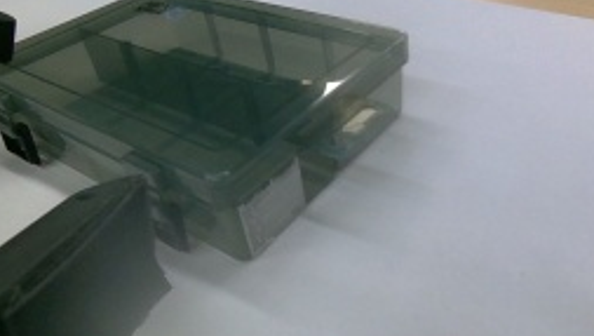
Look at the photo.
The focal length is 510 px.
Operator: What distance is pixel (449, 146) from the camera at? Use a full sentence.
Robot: In camera coordinates, pixel (449, 146) has a depth of 24.8 centimeters.
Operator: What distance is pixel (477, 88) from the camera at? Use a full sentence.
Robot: In camera coordinates, pixel (477, 88) has a depth of 28.6 centimeters.
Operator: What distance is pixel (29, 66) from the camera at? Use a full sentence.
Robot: In camera coordinates, pixel (29, 66) has a depth of 30.9 centimeters.
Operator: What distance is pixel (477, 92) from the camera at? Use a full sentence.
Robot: In camera coordinates, pixel (477, 92) has a depth of 28.3 centimeters.
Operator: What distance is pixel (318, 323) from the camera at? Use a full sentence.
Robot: In camera coordinates, pixel (318, 323) has a depth of 18.3 centimeters.
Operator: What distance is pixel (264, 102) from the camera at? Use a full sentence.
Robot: In camera coordinates, pixel (264, 102) has a depth of 24.6 centimeters.
